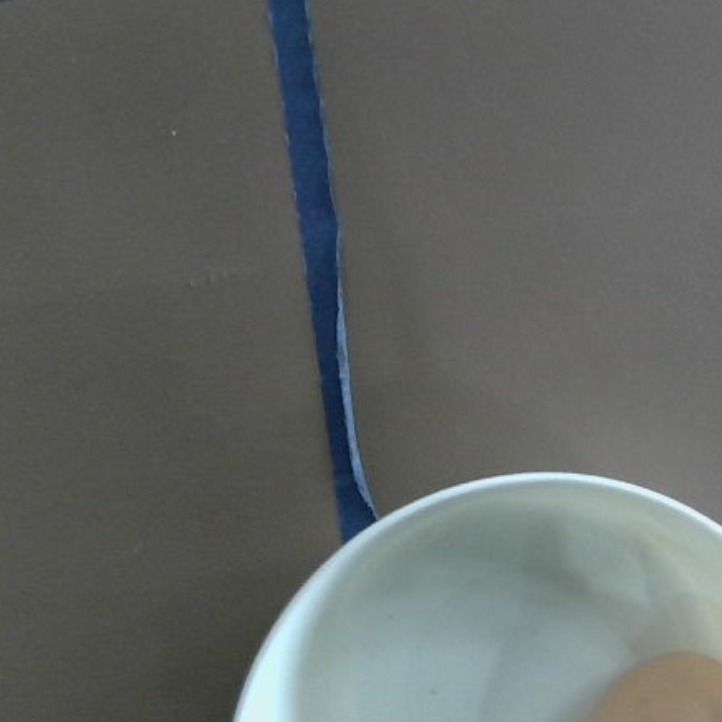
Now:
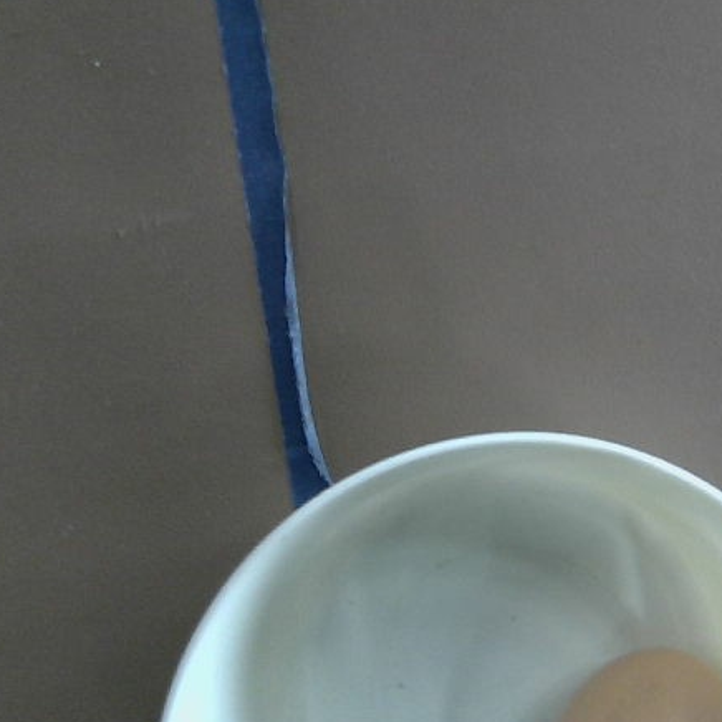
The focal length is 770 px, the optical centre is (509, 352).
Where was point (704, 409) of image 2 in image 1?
[710, 448]
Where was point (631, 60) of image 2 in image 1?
[648, 133]
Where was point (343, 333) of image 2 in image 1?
[387, 375]
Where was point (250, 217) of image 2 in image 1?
[307, 271]
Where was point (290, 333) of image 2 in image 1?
[340, 374]
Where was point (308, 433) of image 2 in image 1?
[354, 463]
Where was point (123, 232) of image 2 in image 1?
[194, 283]
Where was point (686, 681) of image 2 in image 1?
[691, 694]
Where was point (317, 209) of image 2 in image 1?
[365, 264]
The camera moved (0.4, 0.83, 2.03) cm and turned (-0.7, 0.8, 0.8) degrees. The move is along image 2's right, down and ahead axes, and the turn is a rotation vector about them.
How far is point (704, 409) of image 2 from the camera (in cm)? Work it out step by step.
In image 1: (710, 448)
Lens distortion: small
With the camera's turn undone = (710, 448) rotated by (0.7, -0.8, -0.8) degrees = (700, 435)
Parallax in y = 435 - 409 = 26 px
Pixels from centre = 435 - 352 = 83 px
Depth = (focal length × move down - pixels from centre × move ahead) / parallax = (770 × 0.83 - 83 × 2.03) / 26 = (639.1 - 168.49) / 26 = 470.61 / 26 = 18.1 cm
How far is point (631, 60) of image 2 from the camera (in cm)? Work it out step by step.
In image 1: (648, 133)
Lens distortion: small
With the camera's turn undone = (648, 133) rotated by (0.7, -0.8, -0.8) degrees = (634, 121)
Parallax in y = 121 - 60 = 61 px
Pixels from centre = 121 - 352 = -231 px
Depth = (focal length × move down - pixels from centre × move ahead) / parallax = (770 × 0.83 - (-231) × 2.03) / 61 = (639.1 - (-468.93)) / 61 = 1108.03 / 61 = 18.2 cm
